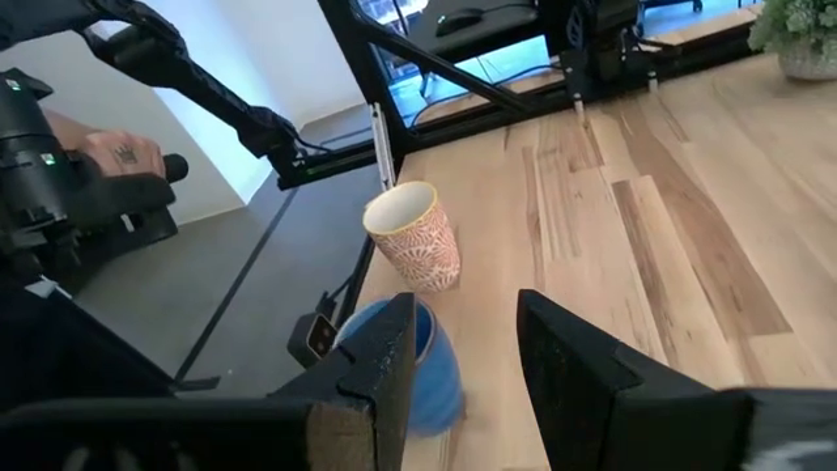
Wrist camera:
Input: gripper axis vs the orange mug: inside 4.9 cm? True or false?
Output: false
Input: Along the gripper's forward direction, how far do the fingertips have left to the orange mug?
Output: 30.2 cm
